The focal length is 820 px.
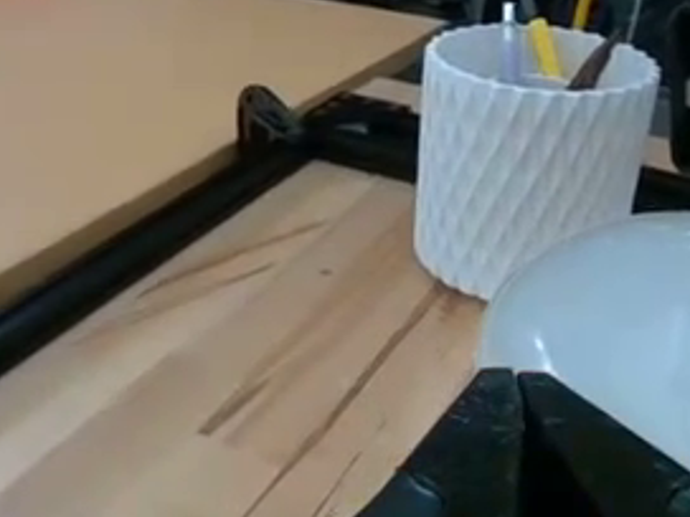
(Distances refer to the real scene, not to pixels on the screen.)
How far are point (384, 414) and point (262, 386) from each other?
0.186ft

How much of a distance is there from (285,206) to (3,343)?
0.642 ft

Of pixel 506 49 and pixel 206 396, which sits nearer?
pixel 206 396

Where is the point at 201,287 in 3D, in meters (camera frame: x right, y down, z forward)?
(-0.074, 0.015, 0.441)

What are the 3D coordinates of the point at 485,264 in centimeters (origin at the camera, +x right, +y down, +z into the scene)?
(7.3, 0.3, 41.6)

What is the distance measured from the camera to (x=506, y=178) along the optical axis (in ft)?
1.273

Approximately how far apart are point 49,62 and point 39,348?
17.64 inches

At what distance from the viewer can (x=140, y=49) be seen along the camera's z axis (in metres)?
0.813

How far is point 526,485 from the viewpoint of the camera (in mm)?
85

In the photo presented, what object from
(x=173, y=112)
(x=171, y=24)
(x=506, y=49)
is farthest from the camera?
(x=171, y=24)

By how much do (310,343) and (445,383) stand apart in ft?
0.228

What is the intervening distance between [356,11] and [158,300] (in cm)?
62.2

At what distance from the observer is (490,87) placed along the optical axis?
372 millimetres

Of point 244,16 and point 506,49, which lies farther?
point 244,16

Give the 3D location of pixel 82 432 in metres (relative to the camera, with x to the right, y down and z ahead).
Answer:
(-0.106, 0.071, 0.346)

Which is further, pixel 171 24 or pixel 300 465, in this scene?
pixel 171 24

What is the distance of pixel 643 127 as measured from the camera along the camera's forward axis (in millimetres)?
396

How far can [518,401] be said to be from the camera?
0.092 meters

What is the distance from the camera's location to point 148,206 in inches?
21.75

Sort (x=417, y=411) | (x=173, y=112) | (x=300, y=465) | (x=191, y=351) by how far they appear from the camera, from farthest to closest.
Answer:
(x=173, y=112) > (x=191, y=351) > (x=417, y=411) > (x=300, y=465)

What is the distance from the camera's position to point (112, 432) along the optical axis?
346mm

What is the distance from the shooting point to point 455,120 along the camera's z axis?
1.287 feet
